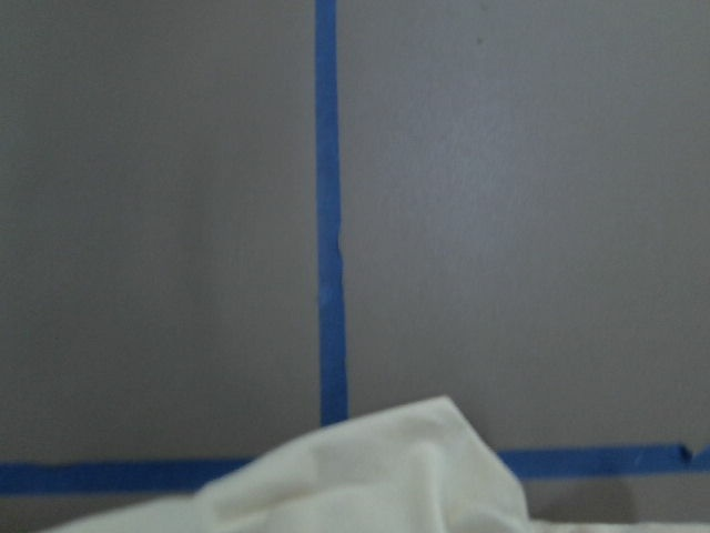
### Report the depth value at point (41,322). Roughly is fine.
19 cm

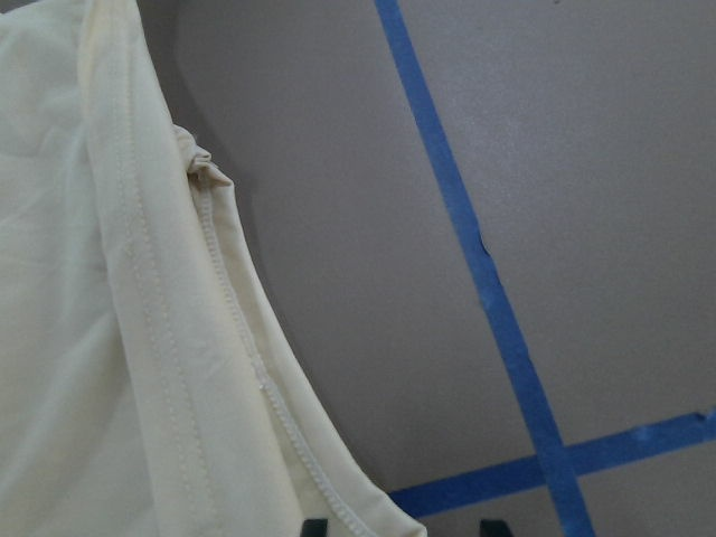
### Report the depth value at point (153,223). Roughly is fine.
20 cm

